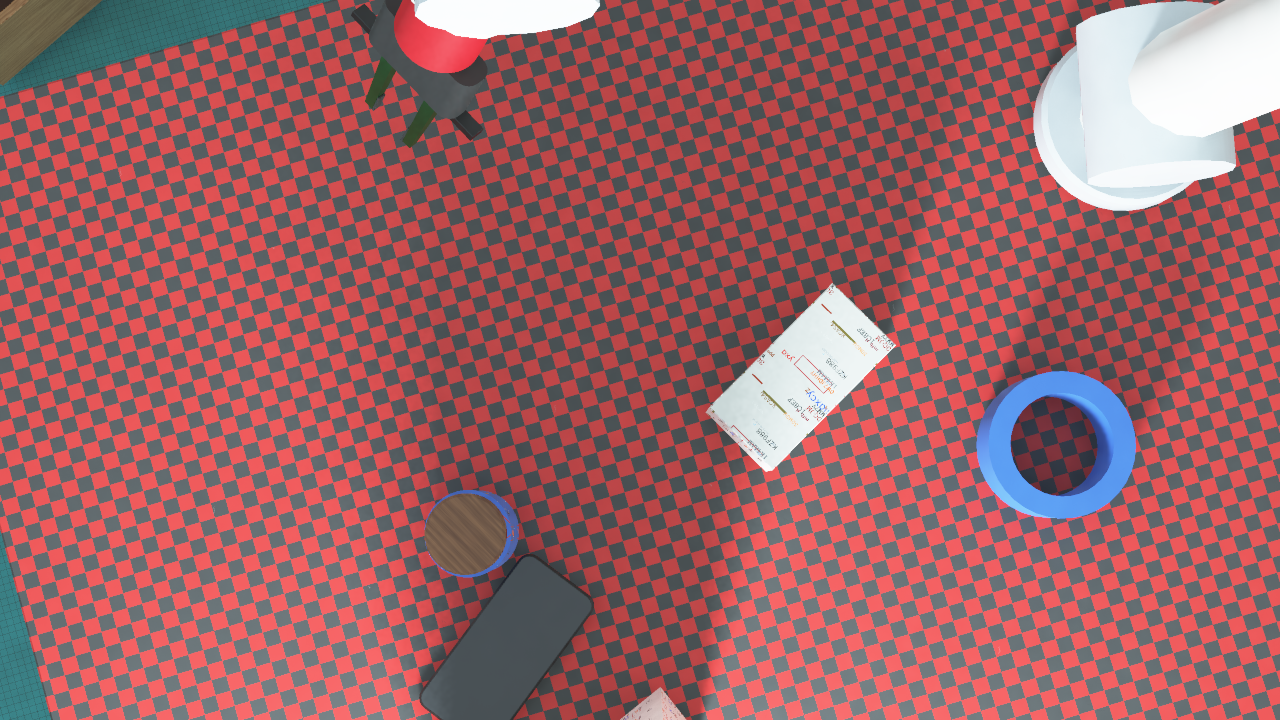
Checking: how far is the jar at 471,532 from my camera right now? A rough figure will do.
approximately 1.3 metres

dist the spot at 13,330 to the spot at 1144,163? A rough figure will do.
approximately 0.8 metres

What distance separates the box at 800,378 from the camera? A rough figure will do.
approximately 1.3 metres

What's the spatial distance between the spot at 504,195 and the box at 800,378? A rough figure will do.
approximately 0.3 metres

Where along the depth axis is the phone at 508,645, counting from the camera? A rough figure will do.
approximately 1.3 metres

The phone at 508,645 to the spot at 225,666, how far? A rough figure will do.
approximately 0.2 metres

How far is the spot at 875,480 located from the jar at 471,532? A rough figure will do.
approximately 0.3 metres

